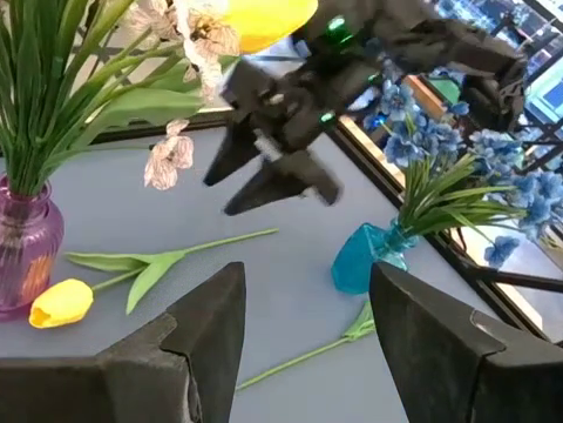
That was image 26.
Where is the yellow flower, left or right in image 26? left
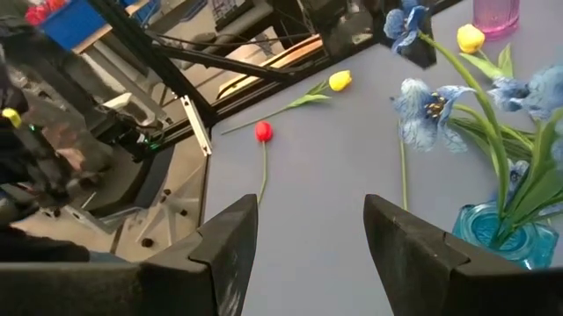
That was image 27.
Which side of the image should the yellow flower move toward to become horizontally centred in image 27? left
